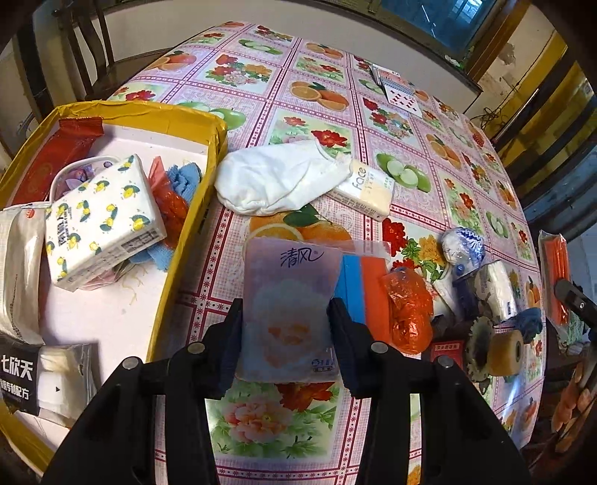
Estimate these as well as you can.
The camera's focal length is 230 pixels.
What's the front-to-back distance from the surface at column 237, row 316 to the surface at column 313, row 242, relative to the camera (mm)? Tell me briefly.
85 mm more distance.
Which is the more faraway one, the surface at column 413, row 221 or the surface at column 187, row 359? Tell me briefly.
It's the surface at column 413, row 221.
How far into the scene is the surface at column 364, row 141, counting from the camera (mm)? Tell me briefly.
Its depth is about 256 mm.
